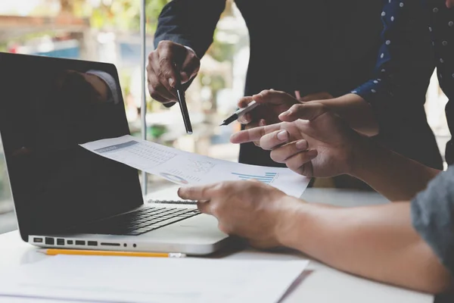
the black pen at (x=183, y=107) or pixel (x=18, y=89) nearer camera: Pixel (x=18, y=89).
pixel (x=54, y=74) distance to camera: 1187 millimeters.
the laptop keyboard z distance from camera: 1183 millimeters.
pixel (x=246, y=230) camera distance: 1042 millimeters.
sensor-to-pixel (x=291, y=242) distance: 996 millimeters.
